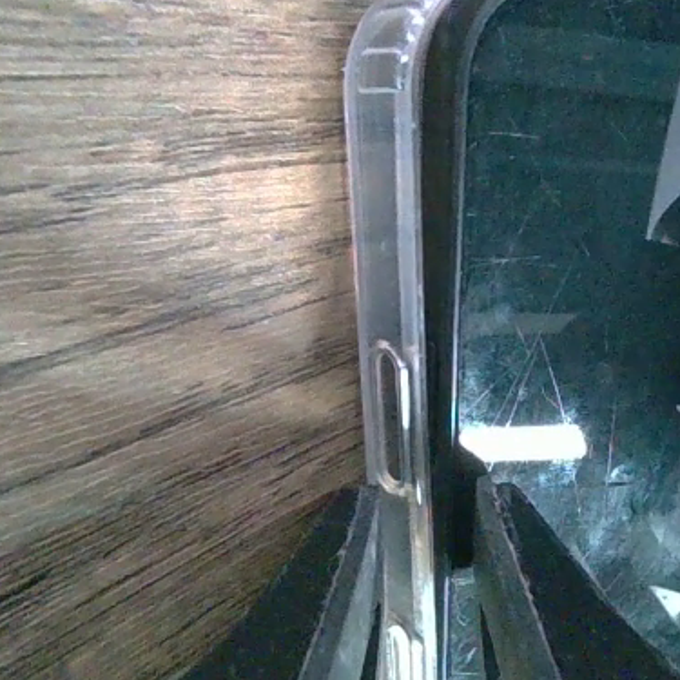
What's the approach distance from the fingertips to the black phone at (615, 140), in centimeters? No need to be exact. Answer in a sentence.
Along the tool axis, the black phone at (615, 140) sits beyond the tool tip by 2 centimeters.
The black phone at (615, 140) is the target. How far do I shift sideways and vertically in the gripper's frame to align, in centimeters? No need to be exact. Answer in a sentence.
To center the black phone at (615, 140) on the tool axis, the gripper moves 2 centimeters to the right and 5 centimeters up.
